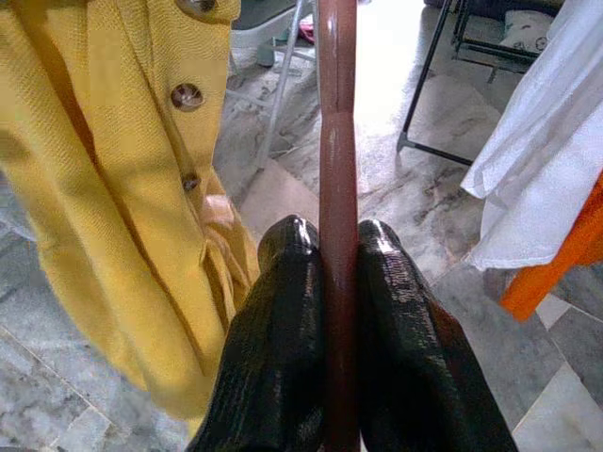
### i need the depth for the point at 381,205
That's 104.9 centimeters.

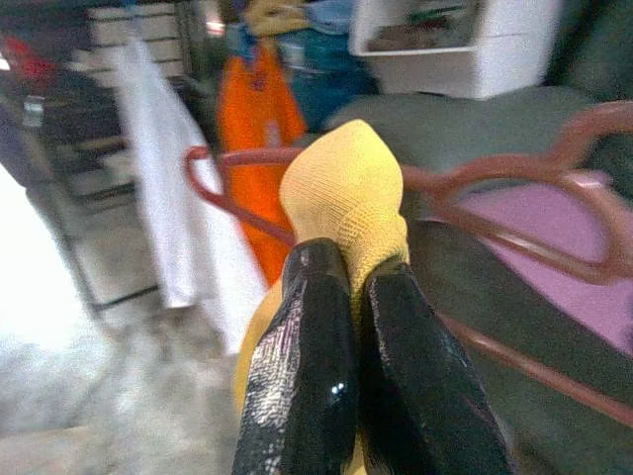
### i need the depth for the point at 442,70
That's 88.7 centimeters.

